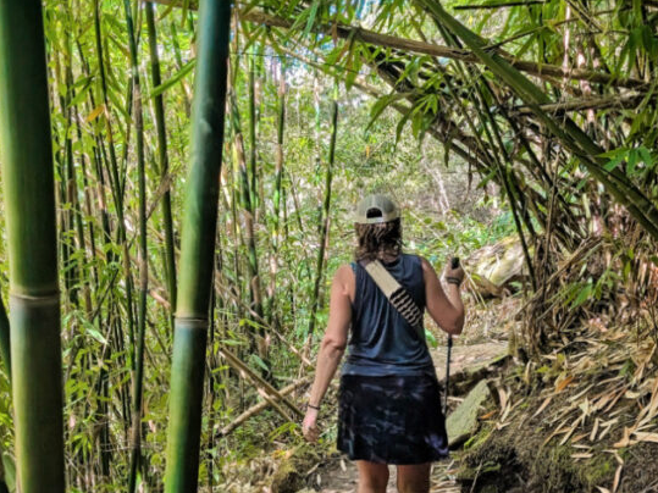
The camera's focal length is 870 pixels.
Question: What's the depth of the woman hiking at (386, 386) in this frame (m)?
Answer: 3.06

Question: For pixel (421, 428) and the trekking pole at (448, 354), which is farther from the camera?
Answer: trekking pole at (448, 354)

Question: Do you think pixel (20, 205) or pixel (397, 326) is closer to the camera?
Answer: pixel (20, 205)

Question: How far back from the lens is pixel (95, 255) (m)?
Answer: 2.35

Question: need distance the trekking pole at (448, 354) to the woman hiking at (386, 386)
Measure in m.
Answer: 1.02

